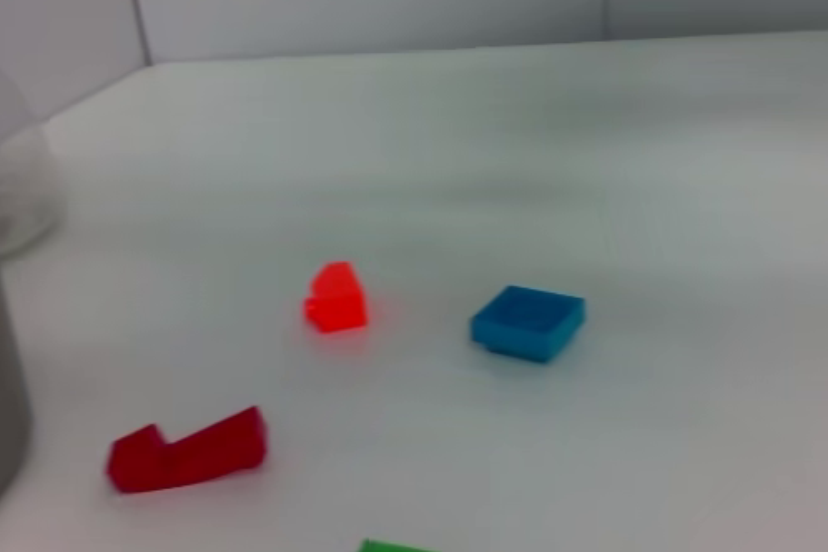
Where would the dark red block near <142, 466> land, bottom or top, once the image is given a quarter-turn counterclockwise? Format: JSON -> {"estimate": "bottom"}
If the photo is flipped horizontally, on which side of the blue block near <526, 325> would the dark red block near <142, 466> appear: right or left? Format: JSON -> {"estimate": "right"}
